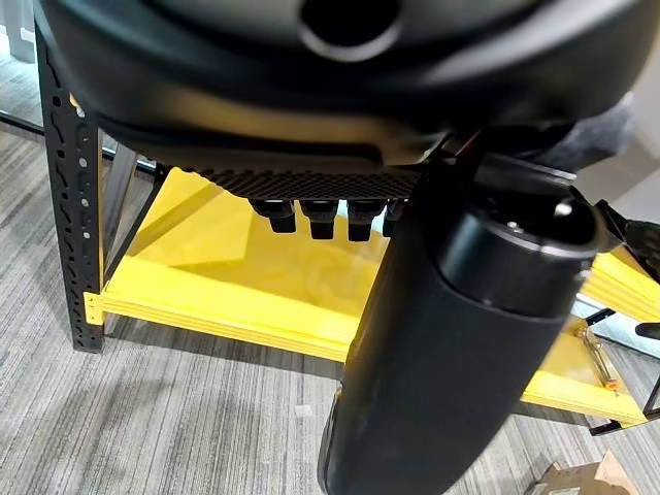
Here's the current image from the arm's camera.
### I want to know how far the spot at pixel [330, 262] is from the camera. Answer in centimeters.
about 80.4 centimeters

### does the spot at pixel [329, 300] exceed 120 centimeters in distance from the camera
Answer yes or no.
no

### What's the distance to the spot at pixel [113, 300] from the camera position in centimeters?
about 49.8 centimeters

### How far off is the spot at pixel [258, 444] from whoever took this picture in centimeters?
about 64.2 centimeters

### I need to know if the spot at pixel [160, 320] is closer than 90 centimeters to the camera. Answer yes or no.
yes

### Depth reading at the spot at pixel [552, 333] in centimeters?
about 6.6 centimeters

